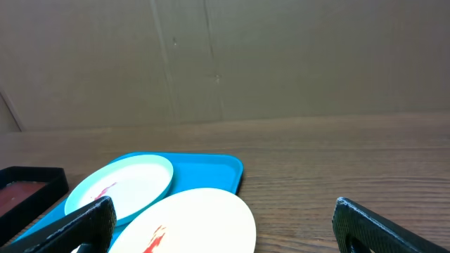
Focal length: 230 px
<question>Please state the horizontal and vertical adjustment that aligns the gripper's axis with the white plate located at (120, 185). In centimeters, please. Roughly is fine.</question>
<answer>20 centimeters to the left, then 21 centimeters down</answer>
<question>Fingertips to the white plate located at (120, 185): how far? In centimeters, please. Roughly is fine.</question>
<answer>40 centimeters</answer>
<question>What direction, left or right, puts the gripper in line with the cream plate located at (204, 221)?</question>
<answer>left</answer>
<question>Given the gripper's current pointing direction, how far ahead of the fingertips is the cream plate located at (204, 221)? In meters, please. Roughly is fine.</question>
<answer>0.16 meters</answer>
